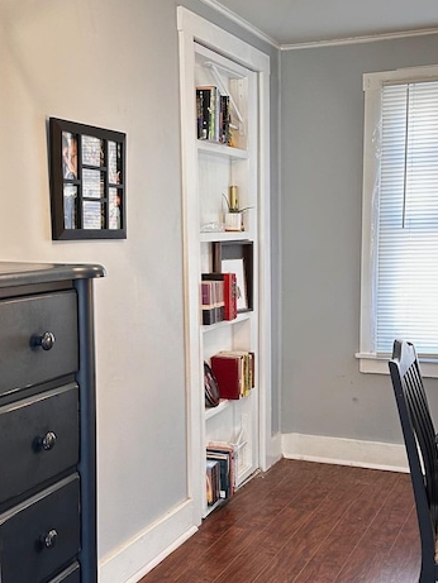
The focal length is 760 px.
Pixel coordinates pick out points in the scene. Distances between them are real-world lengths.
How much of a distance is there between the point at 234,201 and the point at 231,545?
1768 mm

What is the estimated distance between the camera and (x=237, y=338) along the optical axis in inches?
163

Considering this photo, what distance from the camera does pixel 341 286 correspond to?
434cm

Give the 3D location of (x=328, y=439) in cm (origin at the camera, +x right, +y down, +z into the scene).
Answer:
(65, 87, 442)

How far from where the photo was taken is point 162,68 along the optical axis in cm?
309

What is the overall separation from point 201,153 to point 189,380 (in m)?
1.13

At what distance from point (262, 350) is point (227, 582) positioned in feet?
5.01

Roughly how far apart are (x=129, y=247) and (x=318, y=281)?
178 centimetres

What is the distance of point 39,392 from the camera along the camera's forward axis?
1.49m

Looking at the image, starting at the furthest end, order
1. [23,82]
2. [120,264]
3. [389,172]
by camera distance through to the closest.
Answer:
1. [389,172]
2. [120,264]
3. [23,82]

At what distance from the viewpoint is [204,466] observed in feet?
11.5

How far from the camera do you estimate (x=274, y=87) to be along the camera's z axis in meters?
4.32

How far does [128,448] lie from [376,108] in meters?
2.39

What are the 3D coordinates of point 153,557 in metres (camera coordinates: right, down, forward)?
(-0.27, 1.09, 3.04)

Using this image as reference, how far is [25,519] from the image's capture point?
145cm

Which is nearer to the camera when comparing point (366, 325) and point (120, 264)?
point (120, 264)

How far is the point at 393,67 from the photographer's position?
4125mm

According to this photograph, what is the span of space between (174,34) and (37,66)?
0.98 metres

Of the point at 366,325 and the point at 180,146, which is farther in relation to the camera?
the point at 366,325

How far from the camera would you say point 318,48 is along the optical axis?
14.0 feet

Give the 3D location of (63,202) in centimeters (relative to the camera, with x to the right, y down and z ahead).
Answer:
(-50, -28, 245)

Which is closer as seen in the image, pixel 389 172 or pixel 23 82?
pixel 23 82

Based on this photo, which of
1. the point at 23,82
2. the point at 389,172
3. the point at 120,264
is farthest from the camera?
the point at 389,172
